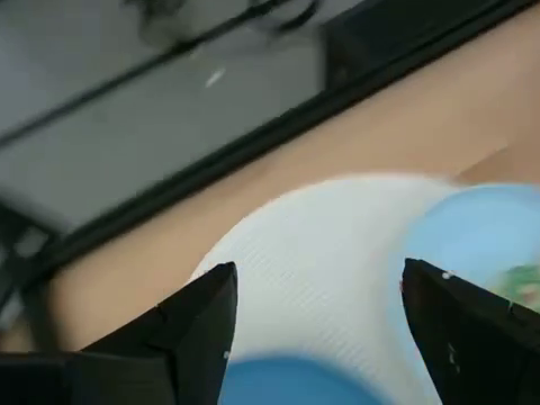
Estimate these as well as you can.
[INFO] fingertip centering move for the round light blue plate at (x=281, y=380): left by 0.01 m and down by 0.15 m
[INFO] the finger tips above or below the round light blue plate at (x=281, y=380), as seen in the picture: above
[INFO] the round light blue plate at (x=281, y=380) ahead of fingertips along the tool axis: 0.10 m
